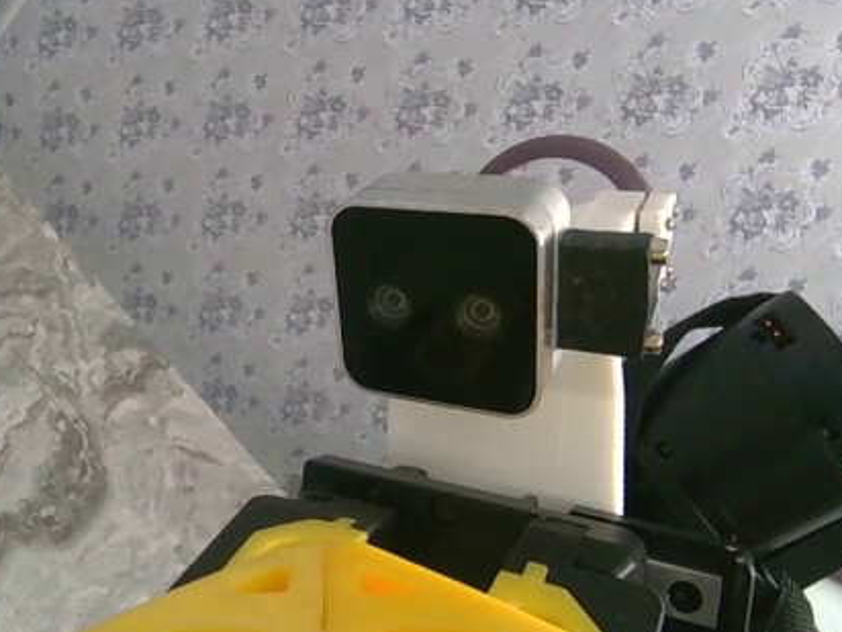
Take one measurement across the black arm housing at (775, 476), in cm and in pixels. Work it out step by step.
Real span: about 7.4 cm
Edge pixels: (690, 350), (837, 567)
Span in pixels = sqrt((837 - 690)^2 + (567 - 350)^2) = 262 px
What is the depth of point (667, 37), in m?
0.582
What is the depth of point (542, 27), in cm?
60.7
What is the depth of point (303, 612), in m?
0.072
